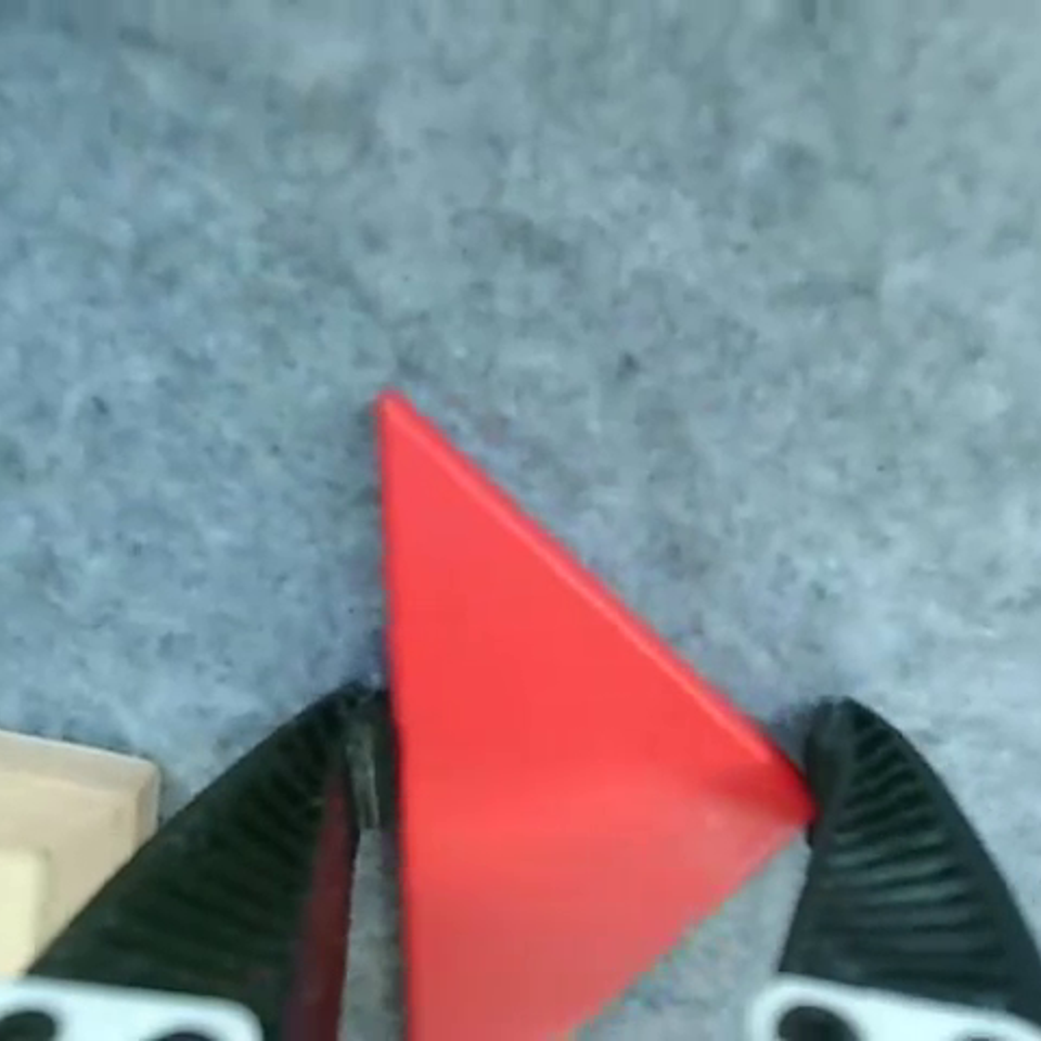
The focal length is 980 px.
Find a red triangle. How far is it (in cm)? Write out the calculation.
Position in the image: (588, 801)
Opposite edges: (395, 719), (726, 703)
Apparent span = sqrt((726 - 395)**2 + (719 - 703)**2) = 331 px
Actual span ~ 3.7 cm
Distance = focal length * actual span / apparent span = 980 * 3.7 / 331 = 11.0 cm
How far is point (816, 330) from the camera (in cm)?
10.6
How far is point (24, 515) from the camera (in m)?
0.112
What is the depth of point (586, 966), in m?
0.115
